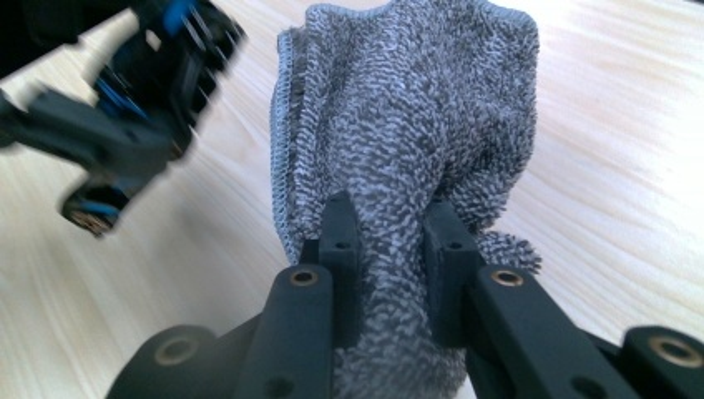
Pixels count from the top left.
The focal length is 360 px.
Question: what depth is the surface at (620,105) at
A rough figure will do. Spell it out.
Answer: twenty-six centimetres

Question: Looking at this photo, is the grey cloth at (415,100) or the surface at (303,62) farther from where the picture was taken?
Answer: the surface at (303,62)

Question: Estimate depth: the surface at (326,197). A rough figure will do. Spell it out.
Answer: ten centimetres

